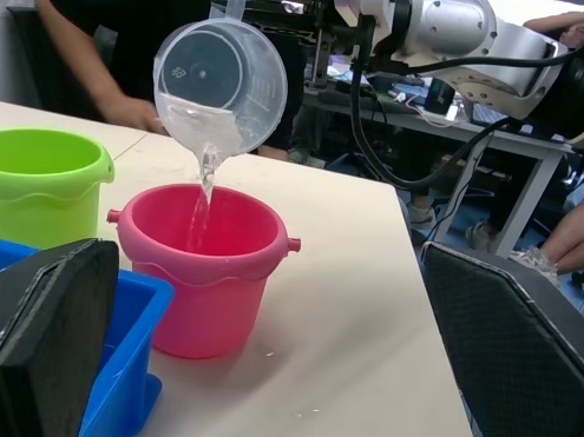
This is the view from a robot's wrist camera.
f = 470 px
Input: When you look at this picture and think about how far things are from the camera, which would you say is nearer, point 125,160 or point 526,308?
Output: Point 526,308
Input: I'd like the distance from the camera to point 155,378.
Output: 10.3 inches
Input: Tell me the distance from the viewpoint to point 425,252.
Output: 4.0 inches
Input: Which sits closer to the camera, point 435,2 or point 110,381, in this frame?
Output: Point 110,381
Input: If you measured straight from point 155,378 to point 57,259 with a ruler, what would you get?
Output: 8.3 inches
